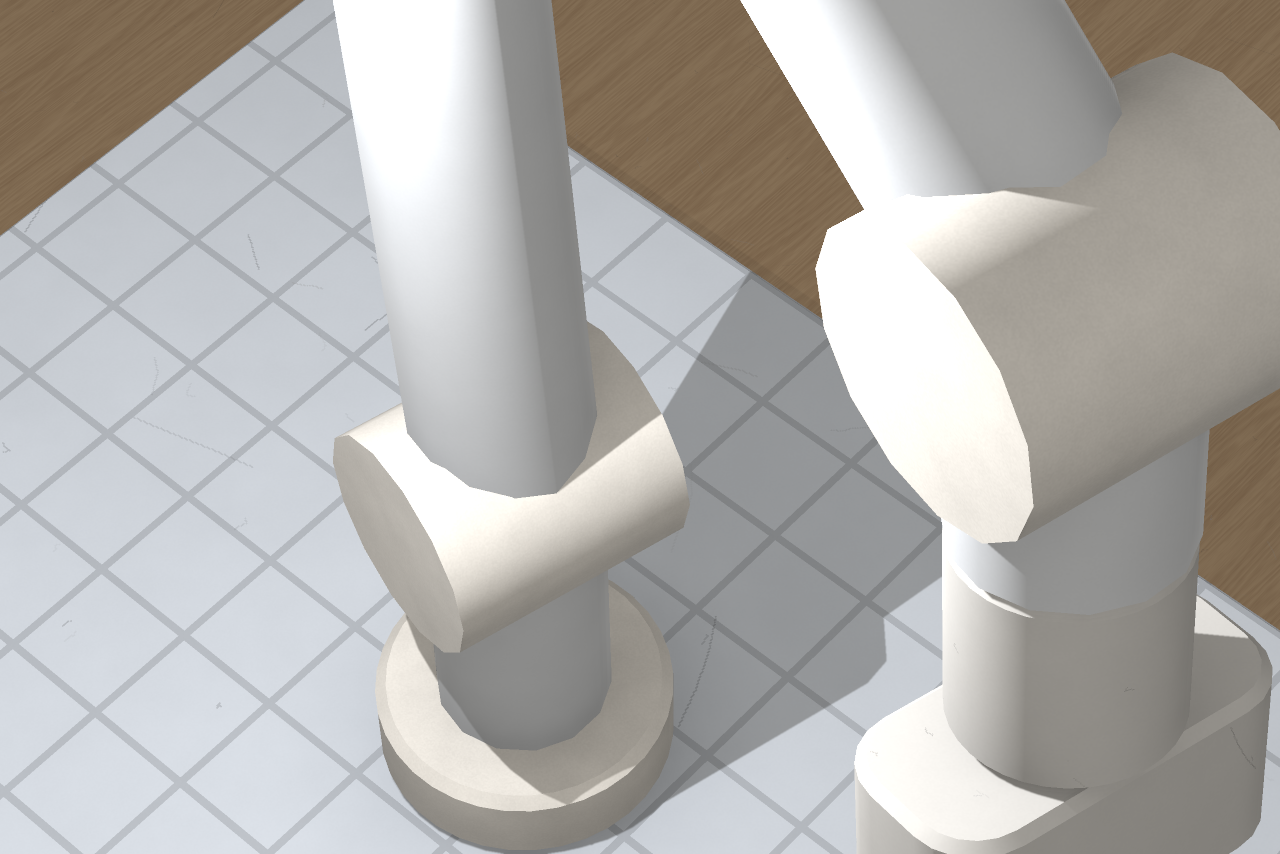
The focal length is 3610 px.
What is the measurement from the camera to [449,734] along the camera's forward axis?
127.2 centimetres

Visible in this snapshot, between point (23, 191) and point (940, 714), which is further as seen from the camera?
point (23, 191)

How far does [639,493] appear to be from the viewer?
116.9cm

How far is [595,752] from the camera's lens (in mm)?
1267

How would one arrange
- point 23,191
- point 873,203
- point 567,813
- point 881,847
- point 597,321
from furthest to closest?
point 23,191, point 597,321, point 567,813, point 881,847, point 873,203

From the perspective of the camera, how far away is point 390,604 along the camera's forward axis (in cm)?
134.7

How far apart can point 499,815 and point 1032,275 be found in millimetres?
532

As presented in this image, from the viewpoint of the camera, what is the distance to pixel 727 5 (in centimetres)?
251.1

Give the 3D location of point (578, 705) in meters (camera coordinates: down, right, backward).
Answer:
(0.097, -0.021, -1.258)

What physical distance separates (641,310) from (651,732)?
0.219 meters

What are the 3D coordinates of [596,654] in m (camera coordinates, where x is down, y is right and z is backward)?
(0.078, -0.015, -1.245)

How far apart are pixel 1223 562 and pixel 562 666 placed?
1068 mm

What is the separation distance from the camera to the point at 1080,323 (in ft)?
2.539

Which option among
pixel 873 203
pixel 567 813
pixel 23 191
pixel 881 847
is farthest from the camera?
pixel 23 191

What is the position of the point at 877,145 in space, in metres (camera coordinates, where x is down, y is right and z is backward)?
(-0.062, 0.052, -0.796)

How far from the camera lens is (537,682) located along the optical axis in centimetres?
123.3

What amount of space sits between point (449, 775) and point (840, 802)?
0.143 meters

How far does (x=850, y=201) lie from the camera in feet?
7.885

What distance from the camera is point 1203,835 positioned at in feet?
3.032

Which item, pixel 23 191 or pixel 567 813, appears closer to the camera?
pixel 567 813

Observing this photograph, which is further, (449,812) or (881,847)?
(449,812)

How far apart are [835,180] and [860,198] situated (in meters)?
1.604

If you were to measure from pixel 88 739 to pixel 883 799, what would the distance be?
0.499m
